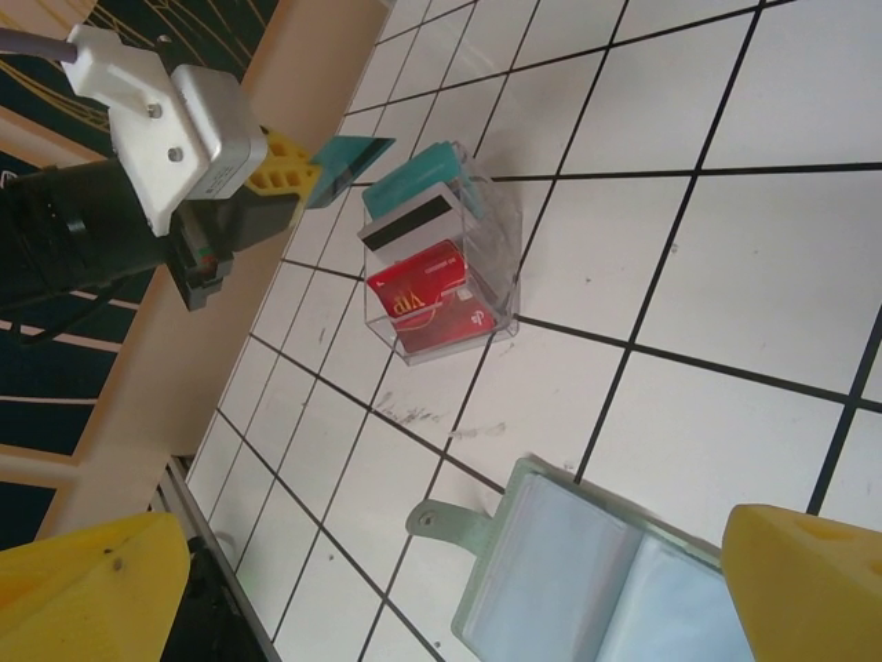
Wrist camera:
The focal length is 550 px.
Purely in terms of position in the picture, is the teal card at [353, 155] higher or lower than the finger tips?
higher
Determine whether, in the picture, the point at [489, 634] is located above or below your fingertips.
below
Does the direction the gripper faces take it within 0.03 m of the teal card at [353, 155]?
no
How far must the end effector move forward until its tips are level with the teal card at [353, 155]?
0.271 m
